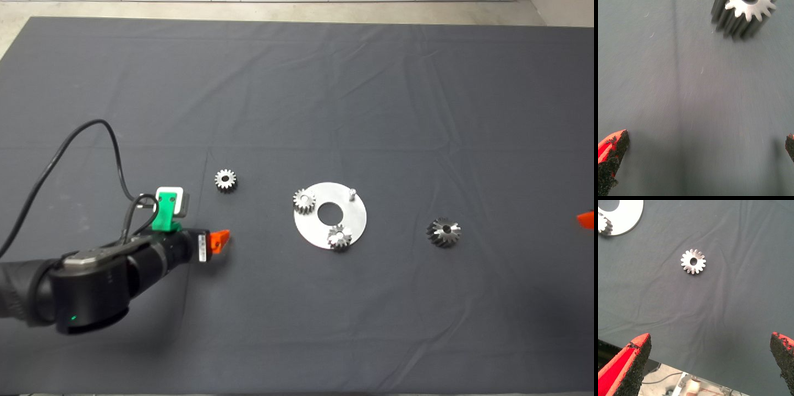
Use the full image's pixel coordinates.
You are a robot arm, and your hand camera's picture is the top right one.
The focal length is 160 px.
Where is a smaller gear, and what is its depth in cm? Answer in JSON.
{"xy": [743, 16], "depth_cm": 11.1}
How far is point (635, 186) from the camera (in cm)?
10.4
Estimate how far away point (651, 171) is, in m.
0.11
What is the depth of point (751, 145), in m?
0.12
